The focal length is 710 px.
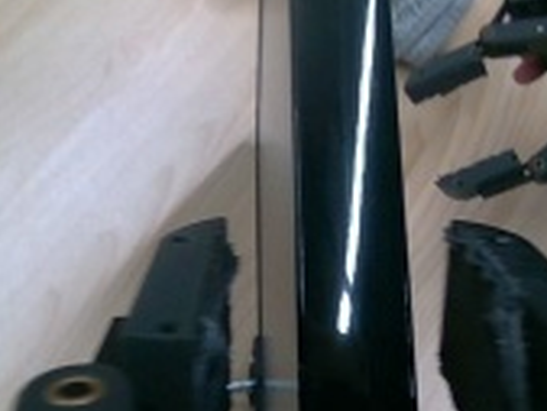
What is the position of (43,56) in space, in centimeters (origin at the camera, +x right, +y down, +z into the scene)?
(-12.3, -7.9, 38.2)

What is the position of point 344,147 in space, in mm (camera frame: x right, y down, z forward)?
(9, -8, 95)

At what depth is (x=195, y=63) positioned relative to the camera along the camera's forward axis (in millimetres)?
410

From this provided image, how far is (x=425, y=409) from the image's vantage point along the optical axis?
1.273ft

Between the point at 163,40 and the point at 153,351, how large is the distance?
1.156 feet

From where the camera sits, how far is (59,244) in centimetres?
35.2

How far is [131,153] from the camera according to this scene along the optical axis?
0.38 m

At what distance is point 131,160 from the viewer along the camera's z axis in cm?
37.9

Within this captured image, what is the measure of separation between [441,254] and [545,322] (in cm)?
35.3

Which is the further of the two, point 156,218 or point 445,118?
point 445,118

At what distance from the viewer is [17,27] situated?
38.2cm

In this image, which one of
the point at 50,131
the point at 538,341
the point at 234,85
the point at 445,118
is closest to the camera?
the point at 538,341

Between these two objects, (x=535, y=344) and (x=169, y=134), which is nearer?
(x=535, y=344)

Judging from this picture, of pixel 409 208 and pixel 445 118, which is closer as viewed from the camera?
pixel 409 208

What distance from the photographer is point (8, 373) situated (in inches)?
12.77

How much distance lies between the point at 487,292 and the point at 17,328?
288 mm

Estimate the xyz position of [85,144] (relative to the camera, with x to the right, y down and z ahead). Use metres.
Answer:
(-0.099, -0.032, 0.373)

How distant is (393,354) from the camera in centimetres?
8.7

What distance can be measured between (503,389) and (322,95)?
0.04 metres

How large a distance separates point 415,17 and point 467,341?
1.170 ft

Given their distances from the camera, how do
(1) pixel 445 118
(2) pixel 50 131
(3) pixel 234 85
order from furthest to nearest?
1. (1) pixel 445 118
2. (3) pixel 234 85
3. (2) pixel 50 131

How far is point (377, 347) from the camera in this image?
0.09m

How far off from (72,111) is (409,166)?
0.20 metres
